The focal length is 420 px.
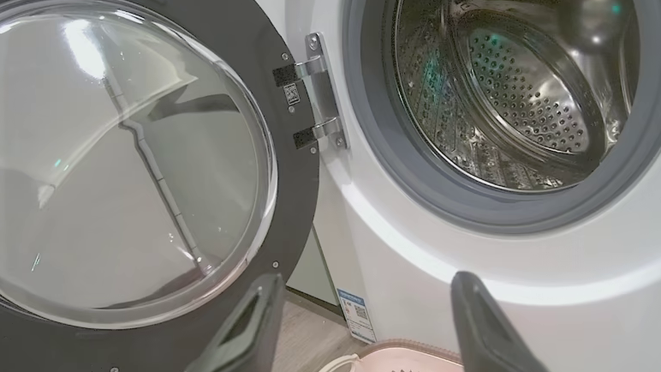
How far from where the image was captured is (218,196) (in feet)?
1.59

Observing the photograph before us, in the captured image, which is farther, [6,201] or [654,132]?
[6,201]

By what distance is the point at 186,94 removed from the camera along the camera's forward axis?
45.3 cm

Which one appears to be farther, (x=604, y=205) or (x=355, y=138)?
(x=355, y=138)

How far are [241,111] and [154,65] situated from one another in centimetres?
9.6

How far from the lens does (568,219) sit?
0.40m

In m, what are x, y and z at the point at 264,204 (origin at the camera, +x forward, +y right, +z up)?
(0.520, -0.078, -0.024)

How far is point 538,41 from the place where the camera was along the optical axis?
28.23 inches

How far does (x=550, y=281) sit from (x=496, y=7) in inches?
20.16

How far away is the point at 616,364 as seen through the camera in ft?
1.31

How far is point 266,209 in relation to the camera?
1.712 feet

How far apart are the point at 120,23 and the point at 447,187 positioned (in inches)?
15.04

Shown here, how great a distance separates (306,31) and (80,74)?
26.0 centimetres

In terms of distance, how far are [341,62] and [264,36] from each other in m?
0.09

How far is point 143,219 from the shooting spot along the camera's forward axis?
17.29 inches

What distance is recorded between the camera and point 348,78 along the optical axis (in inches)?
21.02

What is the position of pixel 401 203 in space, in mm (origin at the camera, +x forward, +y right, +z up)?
(560, 96, -24)

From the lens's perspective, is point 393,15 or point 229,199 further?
point 393,15

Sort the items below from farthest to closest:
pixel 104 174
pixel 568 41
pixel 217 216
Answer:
pixel 568 41, pixel 217 216, pixel 104 174

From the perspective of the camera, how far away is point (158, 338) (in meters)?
0.46

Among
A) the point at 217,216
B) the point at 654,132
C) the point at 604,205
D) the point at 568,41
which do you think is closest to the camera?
the point at 654,132

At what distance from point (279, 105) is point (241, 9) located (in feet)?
0.34

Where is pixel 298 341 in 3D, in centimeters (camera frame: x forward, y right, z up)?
(88.8, -7.1, -34.0)
